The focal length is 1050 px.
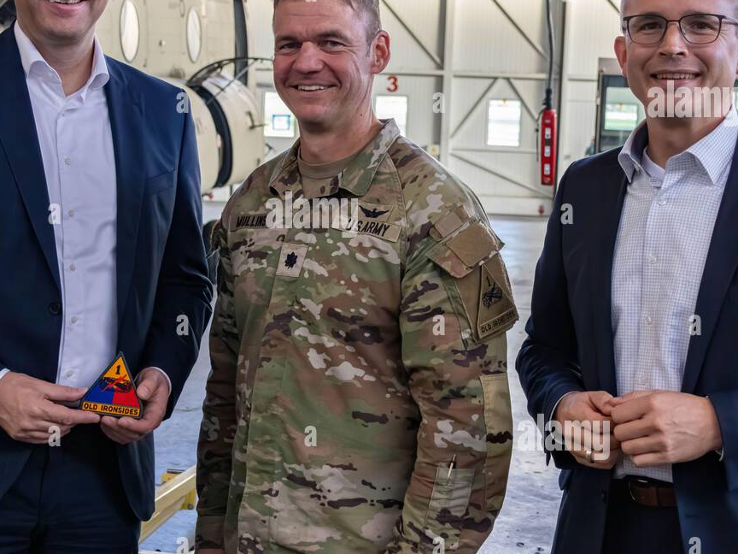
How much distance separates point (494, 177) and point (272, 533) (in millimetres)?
22189

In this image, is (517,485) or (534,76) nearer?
(517,485)

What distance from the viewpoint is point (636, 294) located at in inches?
81.0

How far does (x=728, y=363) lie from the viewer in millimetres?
1933

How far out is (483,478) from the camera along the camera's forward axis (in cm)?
199

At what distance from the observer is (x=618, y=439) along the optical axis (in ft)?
6.21

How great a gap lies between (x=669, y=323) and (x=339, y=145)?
722mm

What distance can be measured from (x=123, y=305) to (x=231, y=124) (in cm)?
855

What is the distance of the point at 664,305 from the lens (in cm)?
202

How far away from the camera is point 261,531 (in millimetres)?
2044

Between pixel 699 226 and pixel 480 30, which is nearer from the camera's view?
pixel 699 226

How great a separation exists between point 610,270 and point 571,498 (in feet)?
1.50

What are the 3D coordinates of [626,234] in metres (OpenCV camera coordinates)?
(0.50, -0.08, 2.10)

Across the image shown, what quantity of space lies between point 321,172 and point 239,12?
33.8 feet

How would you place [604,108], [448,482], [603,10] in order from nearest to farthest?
[448,482]
[604,108]
[603,10]

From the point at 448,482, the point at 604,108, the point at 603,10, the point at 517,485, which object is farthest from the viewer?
the point at 603,10

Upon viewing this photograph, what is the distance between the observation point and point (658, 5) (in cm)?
198

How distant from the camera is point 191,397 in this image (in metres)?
7.22

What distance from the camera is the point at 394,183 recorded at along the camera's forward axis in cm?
207

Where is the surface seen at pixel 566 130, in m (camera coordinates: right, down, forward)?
(4.33, -3.22, 23.32)

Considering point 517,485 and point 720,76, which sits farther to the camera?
point 517,485

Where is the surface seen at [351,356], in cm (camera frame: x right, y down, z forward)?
(-3, 15, 204)

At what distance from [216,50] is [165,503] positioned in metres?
7.47
